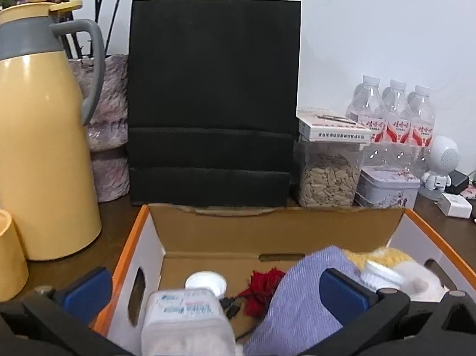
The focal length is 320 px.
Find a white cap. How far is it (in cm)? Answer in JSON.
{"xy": [203, 279], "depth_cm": 31.7}
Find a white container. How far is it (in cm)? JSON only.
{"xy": [186, 324], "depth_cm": 21.4}
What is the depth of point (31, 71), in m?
0.29
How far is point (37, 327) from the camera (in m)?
0.08
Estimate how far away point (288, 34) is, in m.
0.40
